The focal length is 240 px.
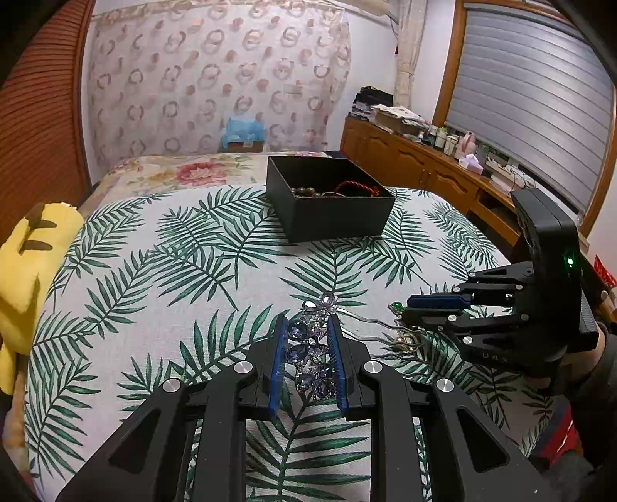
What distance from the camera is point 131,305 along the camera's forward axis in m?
0.164

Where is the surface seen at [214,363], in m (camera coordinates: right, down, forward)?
(-0.066, 0.071, 0.148)

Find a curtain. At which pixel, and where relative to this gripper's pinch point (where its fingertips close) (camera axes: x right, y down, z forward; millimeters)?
(216, 77), offset (-746, -1539, 1255)

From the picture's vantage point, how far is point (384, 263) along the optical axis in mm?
260

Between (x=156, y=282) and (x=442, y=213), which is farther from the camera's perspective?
(x=442, y=213)

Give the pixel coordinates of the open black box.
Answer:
[336, 220]

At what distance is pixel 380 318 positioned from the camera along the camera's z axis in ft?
0.663

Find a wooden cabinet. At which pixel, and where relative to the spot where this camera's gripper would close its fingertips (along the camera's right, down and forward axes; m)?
(417, 162), offset (0.759, -0.733, 1.297)

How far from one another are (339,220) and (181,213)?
20.0cm

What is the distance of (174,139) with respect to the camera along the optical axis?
158.5 centimetres

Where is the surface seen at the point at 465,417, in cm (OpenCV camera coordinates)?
(4.9, 4.8, 5.0)

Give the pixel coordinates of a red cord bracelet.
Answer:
(357, 187)

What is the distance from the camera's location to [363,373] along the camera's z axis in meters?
0.075

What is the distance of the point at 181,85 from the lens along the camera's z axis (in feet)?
4.262

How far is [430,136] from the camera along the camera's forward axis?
5.060ft

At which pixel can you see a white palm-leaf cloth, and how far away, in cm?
(185, 270), 20.6 cm

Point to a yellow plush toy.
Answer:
(27,270)

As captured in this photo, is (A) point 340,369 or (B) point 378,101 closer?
(A) point 340,369

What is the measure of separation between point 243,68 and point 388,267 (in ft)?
6.815

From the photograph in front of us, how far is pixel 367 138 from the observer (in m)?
1.840

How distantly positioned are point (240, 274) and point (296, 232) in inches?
2.96

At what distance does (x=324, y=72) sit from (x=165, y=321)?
229.0 centimetres

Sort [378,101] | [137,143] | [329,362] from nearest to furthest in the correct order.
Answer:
1. [329,362]
2. [137,143]
3. [378,101]
